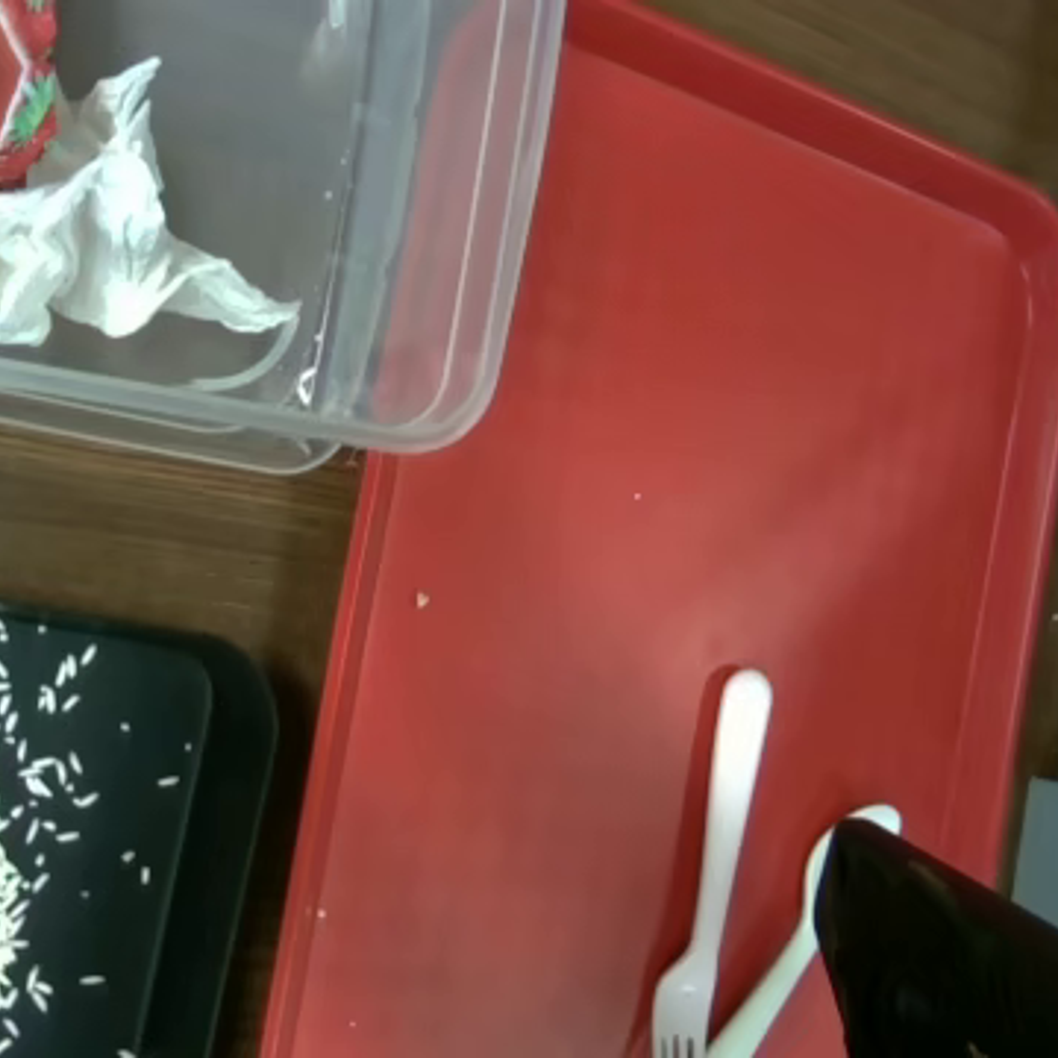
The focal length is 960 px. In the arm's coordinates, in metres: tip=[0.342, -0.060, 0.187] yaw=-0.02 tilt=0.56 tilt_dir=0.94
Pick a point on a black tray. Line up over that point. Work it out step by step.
Black tray: pixel (139, 938)
Going straight down, the gripper lands at: (160, 643)
Error right in the image ≈ -0.005 m
Error up in the image ≈ -0.088 m
Image right, in the arm's axes = (cos(yaw), sin(yaw)) = (cos(-0.02), sin(-0.02)) = (1.000, -0.020)
Image up, in the arm's axes = (-sin(yaw), cos(yaw)) = (0.020, 1.000)
Move = error right × image right + error up × image up = -0.005 × (1.000, -0.020) + (-0.088) × (0.020, 1.000) = (-0.007, -0.088) m
Goal = tip + move = (0.342, -0.060) + (-0.007, -0.088) = (0.335, -0.148) m
Distance to move = √((-0.007)² + (-0.088)²) = 0.088 m
Lined up to begin with (within 0.02 m)? 0.088 ≥ 0.02, so no
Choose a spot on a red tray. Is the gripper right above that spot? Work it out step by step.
Red tray: pixel (747, 489)
Going straight down, the gripper lands at: (160, 643)
Error right in the image ≈ 0.212 m
Error up in the image ≈ 0.050 m
Image right, in the arm's axes = (cos(yaw), sin(yaw)) = (cos(-0.02), sin(-0.02)) = (1.000, -0.020)
Image up, in the arm's axes = (-sin(yaw), cos(yaw)) = (0.020, 1.000)
Move = error right × image right + error up × image up = 0.212 × (1.000, -0.020) + 0.050 × (0.020, 1.000) = (0.213, 0.046) m
Goal = tip + move = (0.342, -0.060) + (0.213, 0.046) = (0.555, -0.014) m
Distance to move = √(0.213² + 0.046²) = 0.218 m
Lined up (within 0.02 m)? 0.218 ≥ 0.02, so no
